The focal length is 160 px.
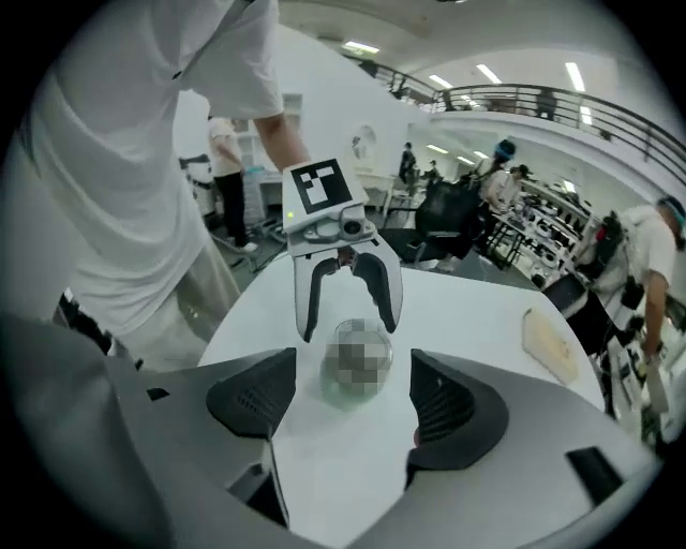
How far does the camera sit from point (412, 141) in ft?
10.32

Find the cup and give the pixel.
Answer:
(359,365)

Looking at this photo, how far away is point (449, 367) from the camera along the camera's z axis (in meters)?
0.06

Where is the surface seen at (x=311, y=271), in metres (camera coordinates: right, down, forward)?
(-0.042, -0.004, 0.164)

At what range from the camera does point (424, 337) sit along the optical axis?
0.933ft

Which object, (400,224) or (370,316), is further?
(400,224)

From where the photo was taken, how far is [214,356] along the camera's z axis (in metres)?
0.20

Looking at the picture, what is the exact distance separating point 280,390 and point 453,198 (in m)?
1.55

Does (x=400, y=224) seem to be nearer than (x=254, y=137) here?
No

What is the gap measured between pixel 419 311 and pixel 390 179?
9.137 feet

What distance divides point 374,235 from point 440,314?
0.27 metres

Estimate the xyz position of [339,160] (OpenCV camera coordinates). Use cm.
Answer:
(-1.3, -11.8, 14.4)

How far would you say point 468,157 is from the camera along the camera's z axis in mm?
3135

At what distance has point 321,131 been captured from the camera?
207.6 centimetres

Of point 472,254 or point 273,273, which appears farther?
point 472,254

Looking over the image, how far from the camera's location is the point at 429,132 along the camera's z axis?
10.064ft

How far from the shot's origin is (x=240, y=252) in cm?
166.3

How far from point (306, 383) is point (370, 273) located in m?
0.18
